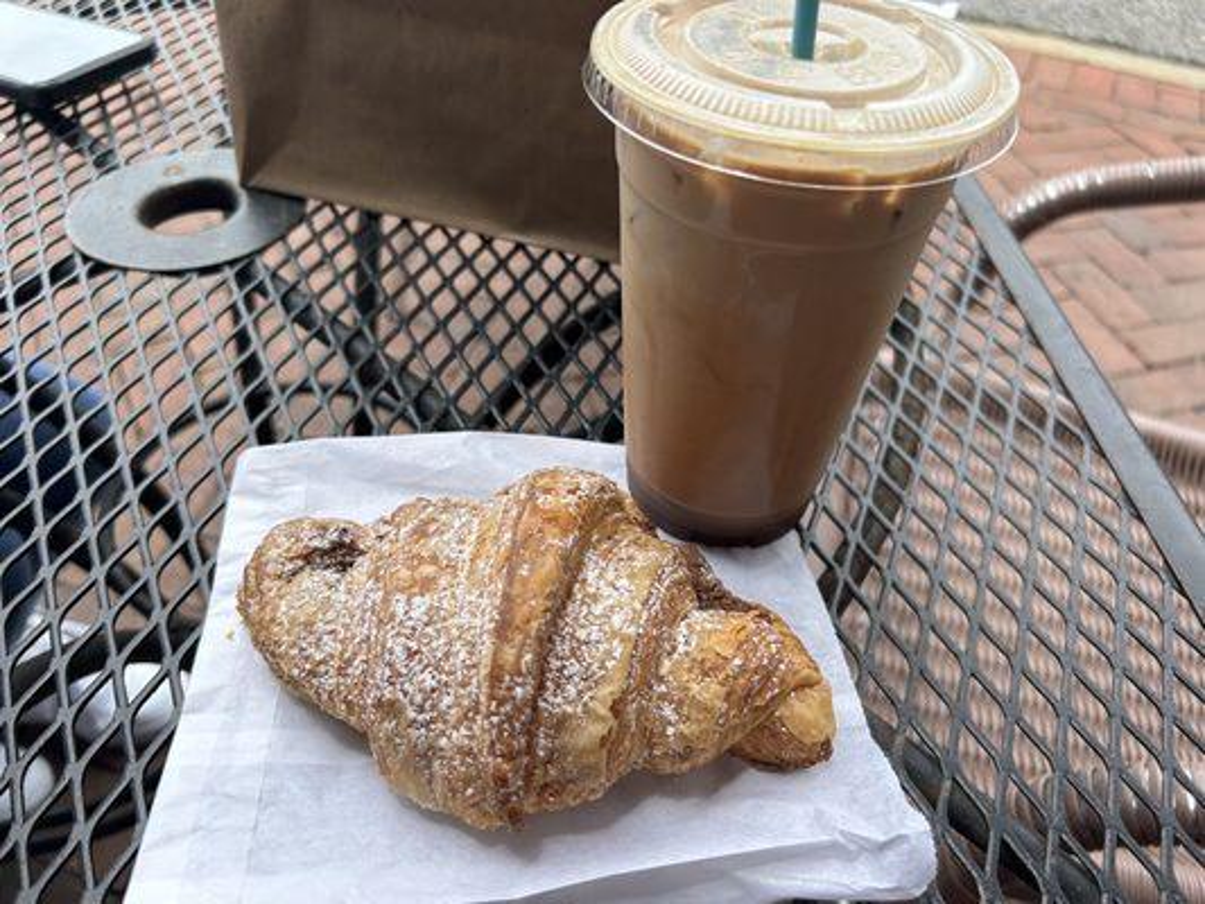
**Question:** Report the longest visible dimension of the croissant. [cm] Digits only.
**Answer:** 16.7

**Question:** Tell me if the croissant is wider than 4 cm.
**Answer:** Yes

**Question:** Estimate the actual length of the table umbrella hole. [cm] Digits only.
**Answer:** 4.1

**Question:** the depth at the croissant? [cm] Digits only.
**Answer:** 39.2

